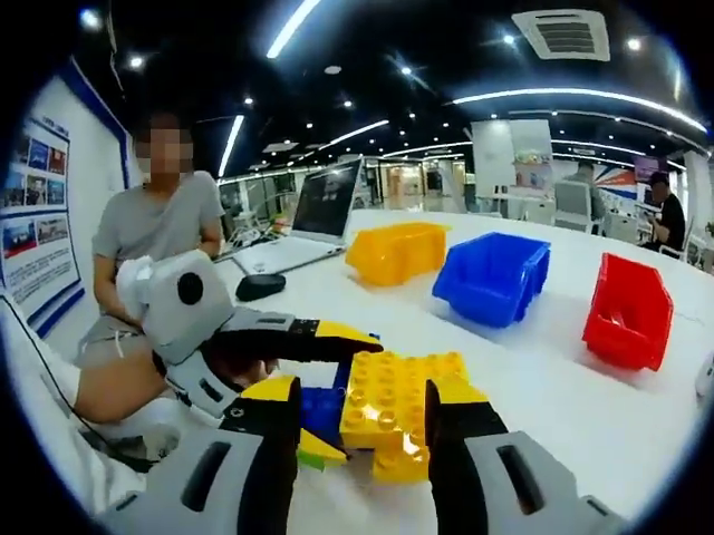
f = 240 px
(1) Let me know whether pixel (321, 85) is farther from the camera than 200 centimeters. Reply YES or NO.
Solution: YES
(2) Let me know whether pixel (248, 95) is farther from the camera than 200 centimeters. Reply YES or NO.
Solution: YES
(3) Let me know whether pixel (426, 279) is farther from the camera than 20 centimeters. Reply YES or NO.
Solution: YES
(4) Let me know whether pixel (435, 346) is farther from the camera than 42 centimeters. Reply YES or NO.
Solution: NO
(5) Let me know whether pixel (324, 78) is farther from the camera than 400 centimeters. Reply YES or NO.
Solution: NO
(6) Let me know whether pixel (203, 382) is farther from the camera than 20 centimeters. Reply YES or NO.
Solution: NO
